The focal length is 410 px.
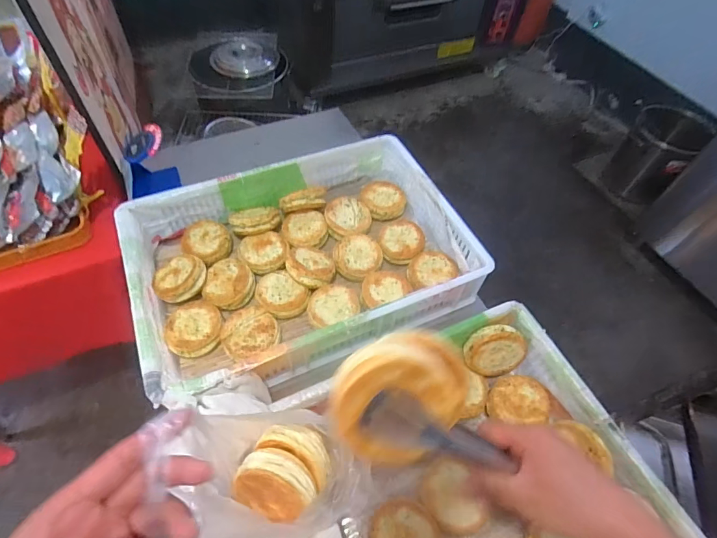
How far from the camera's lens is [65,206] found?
0.930 m

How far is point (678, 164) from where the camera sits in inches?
78.95

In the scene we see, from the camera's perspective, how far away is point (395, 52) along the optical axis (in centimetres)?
243.3

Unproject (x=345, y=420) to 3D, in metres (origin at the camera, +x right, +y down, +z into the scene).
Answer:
(-0.010, 0.114, 0.310)

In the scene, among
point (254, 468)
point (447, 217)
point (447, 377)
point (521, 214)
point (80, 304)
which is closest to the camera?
point (447, 377)

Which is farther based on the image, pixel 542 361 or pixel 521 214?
pixel 521 214

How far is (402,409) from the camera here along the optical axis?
321 millimetres

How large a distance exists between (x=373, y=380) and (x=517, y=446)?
172mm

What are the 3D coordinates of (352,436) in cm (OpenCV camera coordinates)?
(-0.4, 12.8, 31.6)

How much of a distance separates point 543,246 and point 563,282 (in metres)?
0.214

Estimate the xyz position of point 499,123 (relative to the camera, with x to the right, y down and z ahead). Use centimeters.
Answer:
(83.8, -85.9, 243.4)

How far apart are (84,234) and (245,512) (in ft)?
2.956

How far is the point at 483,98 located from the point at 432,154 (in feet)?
1.787

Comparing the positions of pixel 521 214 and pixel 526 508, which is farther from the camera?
pixel 521 214

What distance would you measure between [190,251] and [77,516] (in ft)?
2.034

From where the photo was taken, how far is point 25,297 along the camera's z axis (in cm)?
111.3

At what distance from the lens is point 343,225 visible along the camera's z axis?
87.0cm

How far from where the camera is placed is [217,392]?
23.43 inches

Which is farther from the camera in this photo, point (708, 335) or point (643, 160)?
point (643, 160)

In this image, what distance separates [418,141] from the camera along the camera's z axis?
247.9 centimetres

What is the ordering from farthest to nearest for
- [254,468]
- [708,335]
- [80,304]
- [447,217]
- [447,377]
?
[708,335], [80,304], [447,217], [254,468], [447,377]

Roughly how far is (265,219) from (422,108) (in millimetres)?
2083

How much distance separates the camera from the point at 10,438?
4.499 feet
